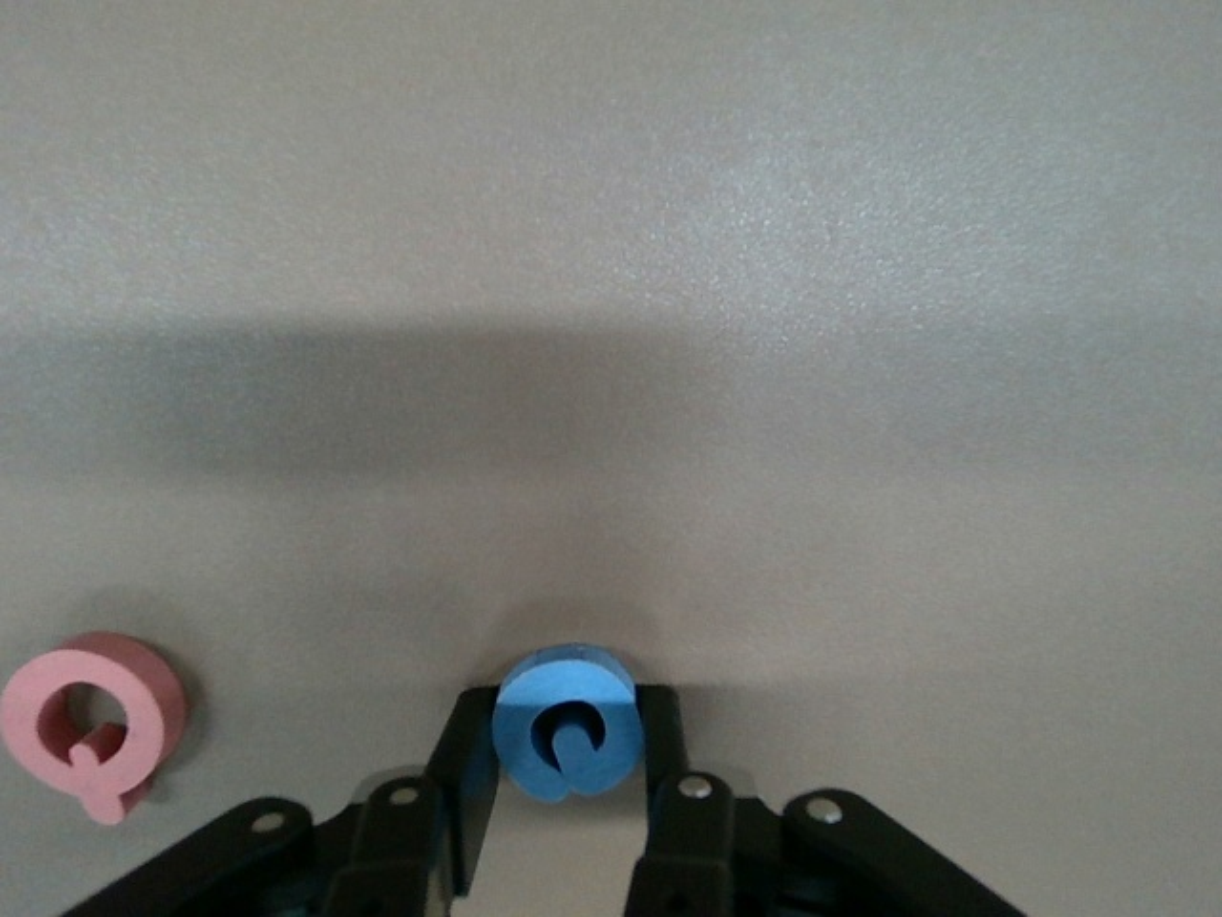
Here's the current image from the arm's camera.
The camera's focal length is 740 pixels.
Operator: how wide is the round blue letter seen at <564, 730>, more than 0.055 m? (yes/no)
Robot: No
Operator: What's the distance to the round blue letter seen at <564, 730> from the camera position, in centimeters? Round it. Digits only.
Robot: 15
